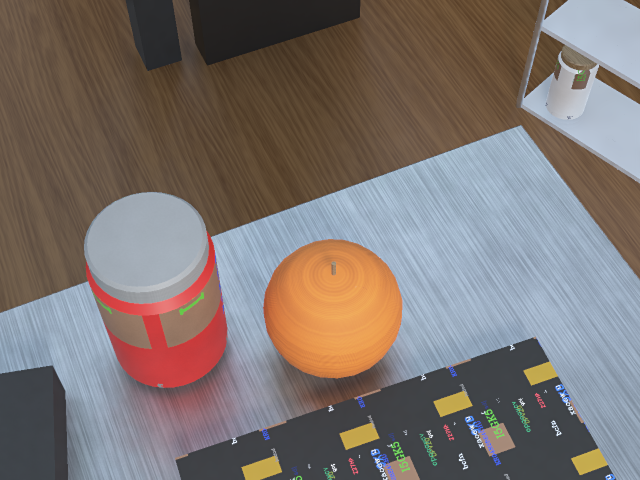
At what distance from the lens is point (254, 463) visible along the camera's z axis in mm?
509

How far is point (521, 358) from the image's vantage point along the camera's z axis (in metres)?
0.545

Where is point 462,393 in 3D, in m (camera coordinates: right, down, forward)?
(0.080, 0.087, 0.532)

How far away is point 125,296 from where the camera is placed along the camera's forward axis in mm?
471

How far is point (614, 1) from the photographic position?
174.7 centimetres

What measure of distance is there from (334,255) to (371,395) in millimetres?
83

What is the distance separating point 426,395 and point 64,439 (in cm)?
20.4

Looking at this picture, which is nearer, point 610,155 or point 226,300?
point 226,300

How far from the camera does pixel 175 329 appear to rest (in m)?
0.497

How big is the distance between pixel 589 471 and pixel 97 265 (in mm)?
281

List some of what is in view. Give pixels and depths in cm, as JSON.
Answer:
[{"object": "jar", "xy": [157, 288], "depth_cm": 46.7}]

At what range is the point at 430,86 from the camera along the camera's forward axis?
6.292ft

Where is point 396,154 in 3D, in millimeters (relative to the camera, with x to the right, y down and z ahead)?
(147, -164, 1815)

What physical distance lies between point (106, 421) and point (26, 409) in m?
0.049

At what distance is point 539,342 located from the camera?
1.873ft

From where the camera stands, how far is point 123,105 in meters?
1.888

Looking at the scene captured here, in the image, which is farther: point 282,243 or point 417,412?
point 282,243

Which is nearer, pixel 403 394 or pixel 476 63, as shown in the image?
pixel 403 394
